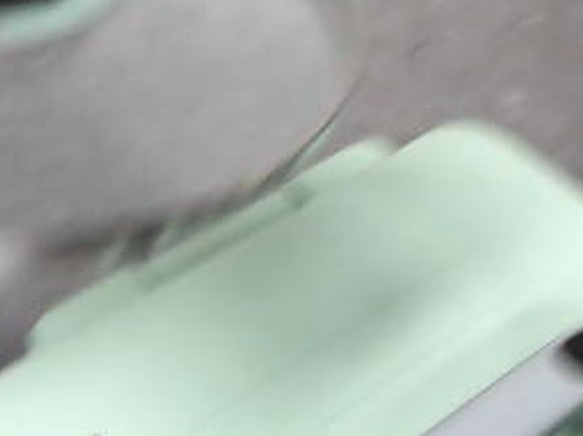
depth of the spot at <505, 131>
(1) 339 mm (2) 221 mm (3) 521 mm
3
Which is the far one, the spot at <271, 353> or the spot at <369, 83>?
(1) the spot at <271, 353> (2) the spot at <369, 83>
2
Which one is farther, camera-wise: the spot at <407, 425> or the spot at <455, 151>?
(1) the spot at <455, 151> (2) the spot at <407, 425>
1
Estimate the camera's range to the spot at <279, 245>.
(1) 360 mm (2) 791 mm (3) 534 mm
1
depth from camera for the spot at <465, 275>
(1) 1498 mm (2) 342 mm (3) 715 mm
2
